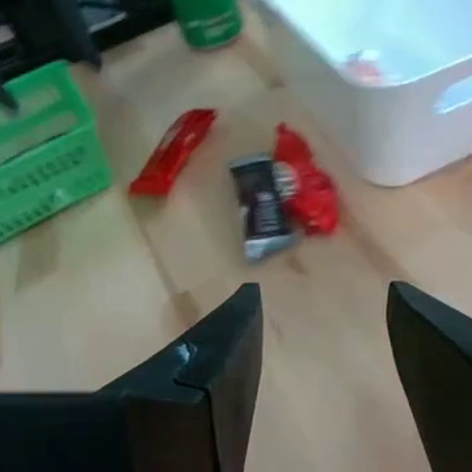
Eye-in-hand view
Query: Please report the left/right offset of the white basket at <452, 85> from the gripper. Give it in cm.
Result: 7.2 centimetres to the right
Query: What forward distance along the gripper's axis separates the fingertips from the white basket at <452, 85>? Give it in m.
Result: approx. 0.138 metres
